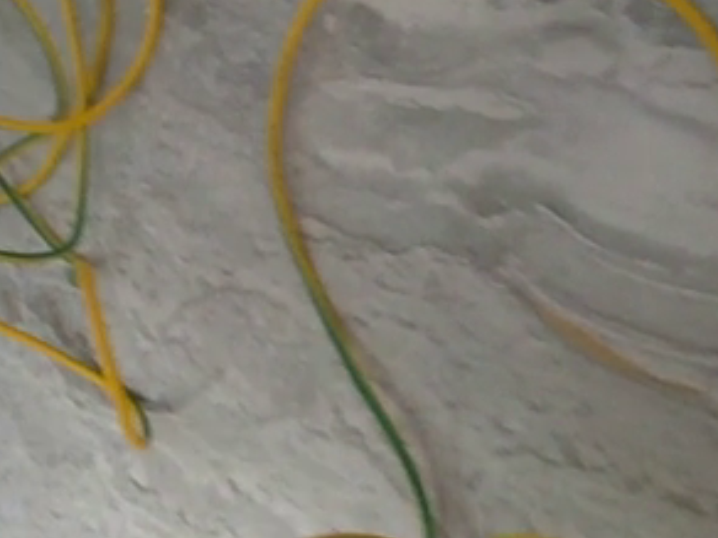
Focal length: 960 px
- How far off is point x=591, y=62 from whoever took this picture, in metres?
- Approximately 0.117 metres.
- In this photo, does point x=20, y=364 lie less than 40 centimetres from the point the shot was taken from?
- Yep.
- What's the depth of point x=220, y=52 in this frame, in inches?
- Depth: 6.0 inches.
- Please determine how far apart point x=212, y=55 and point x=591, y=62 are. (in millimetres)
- Best guess: 65 millimetres.
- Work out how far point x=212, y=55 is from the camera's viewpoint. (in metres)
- Close to 0.154 metres.
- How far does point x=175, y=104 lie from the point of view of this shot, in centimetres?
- Around 16.0 centimetres.
